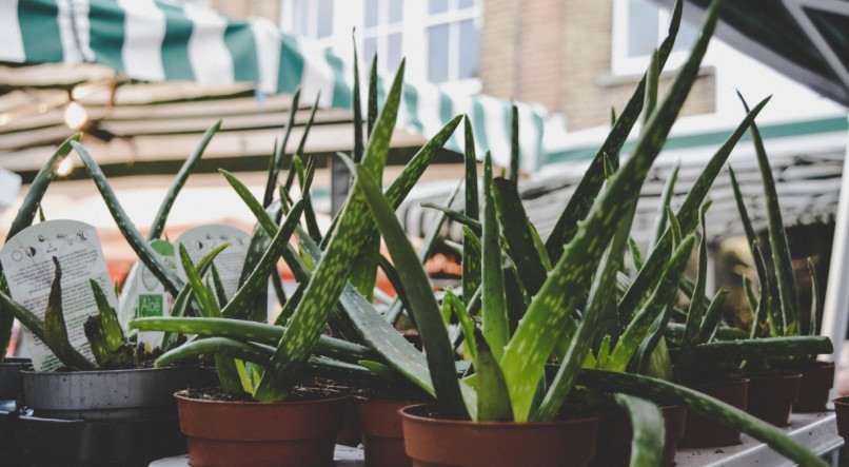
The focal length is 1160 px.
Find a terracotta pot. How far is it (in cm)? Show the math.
Position in the image: (711, 428)
Edge pixels: (695, 447), (736, 380)
Span in the image = √((736 - 695)² + (447 - 380)²) = 79 px
Real span ≈ 11.1 cm
Distance = focal length · real span / span in the image = 1160 · 11.1 / 79 = 163.0 cm
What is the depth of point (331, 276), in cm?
132.3
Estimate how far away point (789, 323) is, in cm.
203.3
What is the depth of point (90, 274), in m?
1.700
